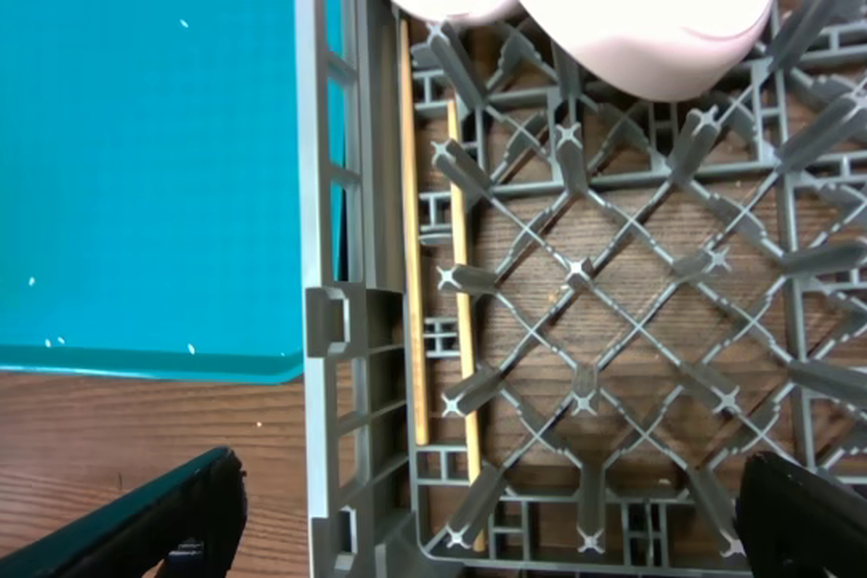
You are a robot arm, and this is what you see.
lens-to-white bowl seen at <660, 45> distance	179mm.
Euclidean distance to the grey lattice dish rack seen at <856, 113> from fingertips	205mm.
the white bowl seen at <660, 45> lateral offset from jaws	Right by 58mm.
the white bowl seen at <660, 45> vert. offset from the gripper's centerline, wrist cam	Up by 72mm.
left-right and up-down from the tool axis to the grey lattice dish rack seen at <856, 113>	Right by 142mm; up by 49mm.
